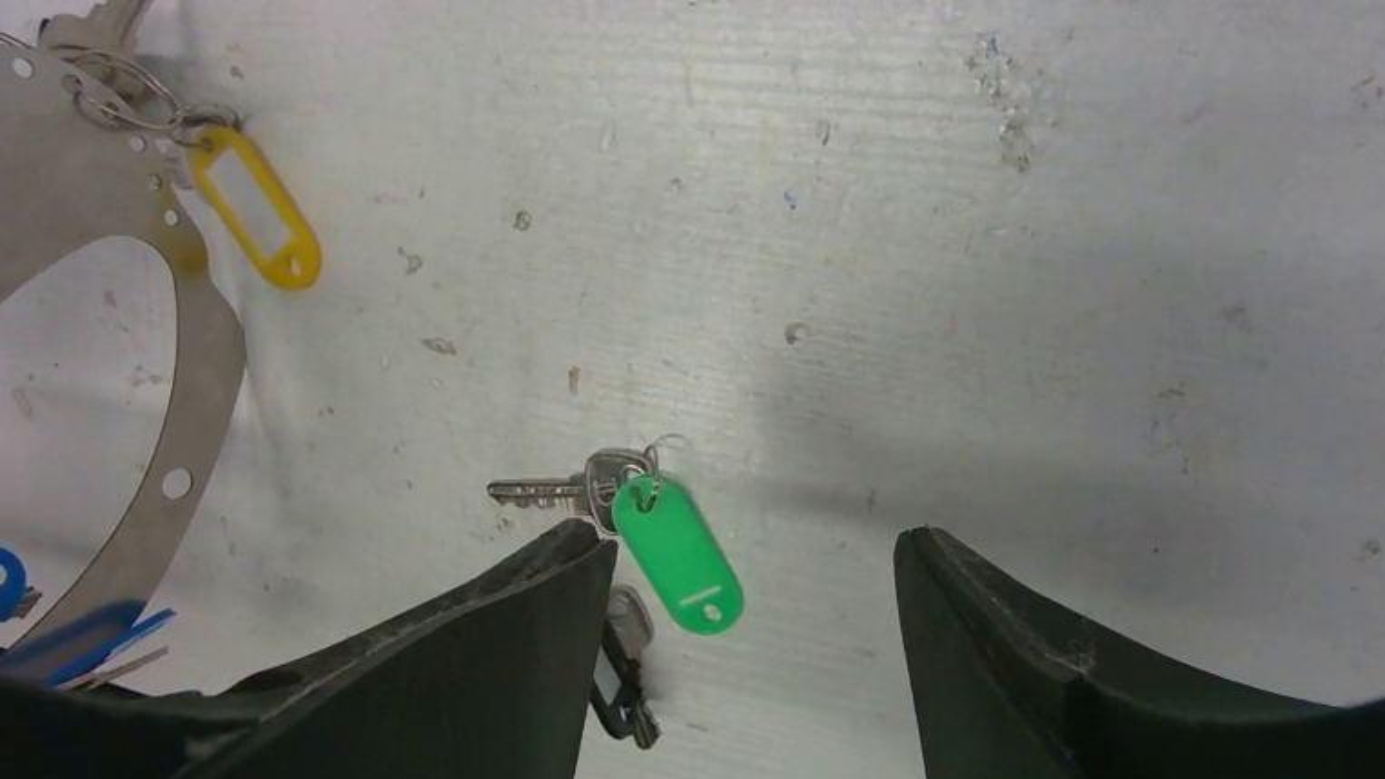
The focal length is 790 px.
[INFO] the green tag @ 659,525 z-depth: 0.213 meters
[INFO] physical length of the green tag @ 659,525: 0.049 meters
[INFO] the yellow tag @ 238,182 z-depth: 0.223 meters
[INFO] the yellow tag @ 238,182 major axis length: 0.050 meters
